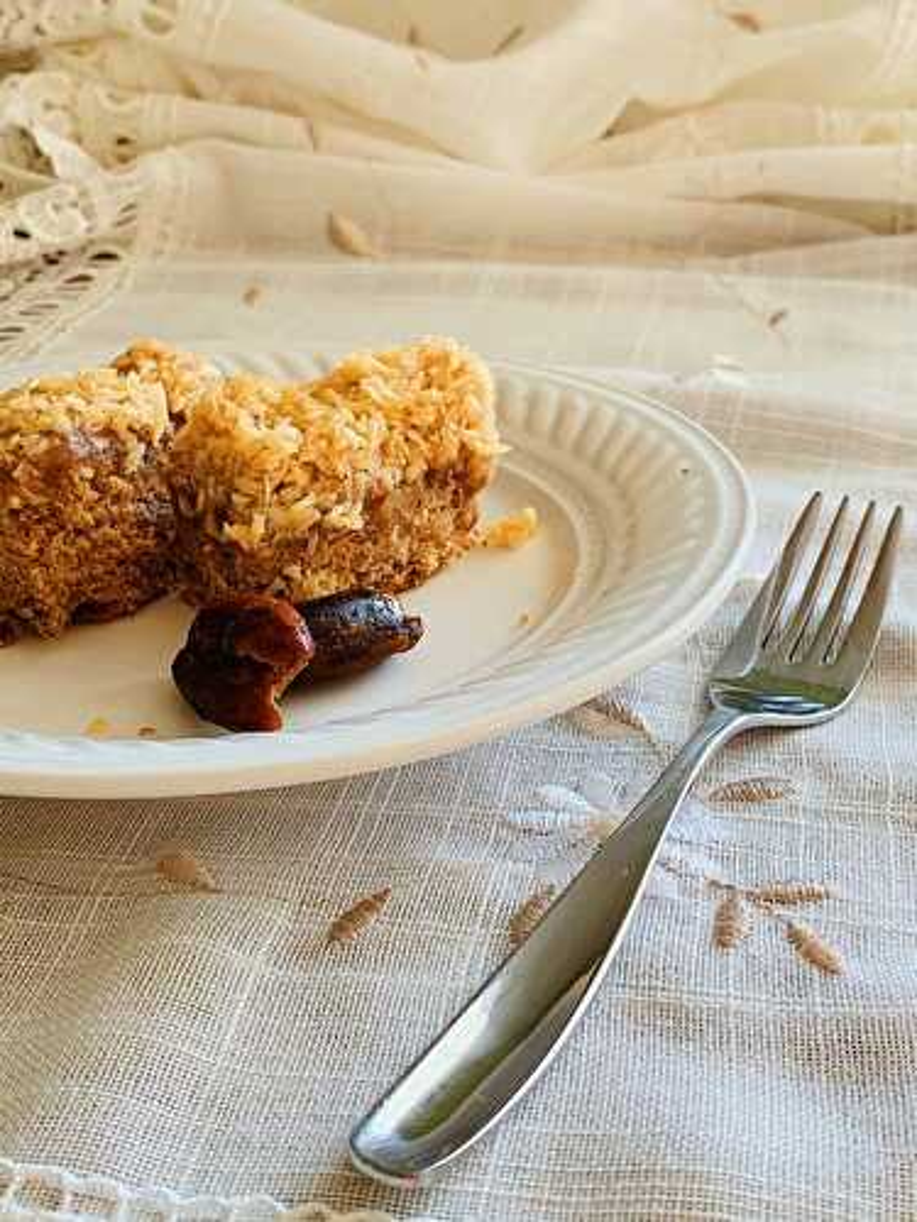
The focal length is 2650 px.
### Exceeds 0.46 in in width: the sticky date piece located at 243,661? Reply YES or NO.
YES

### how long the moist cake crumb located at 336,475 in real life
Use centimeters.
7.1 cm

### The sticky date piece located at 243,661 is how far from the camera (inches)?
20.2 in

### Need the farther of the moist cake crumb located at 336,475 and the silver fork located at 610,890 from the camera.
The moist cake crumb

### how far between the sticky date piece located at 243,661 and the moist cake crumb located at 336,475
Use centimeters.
5.9 cm

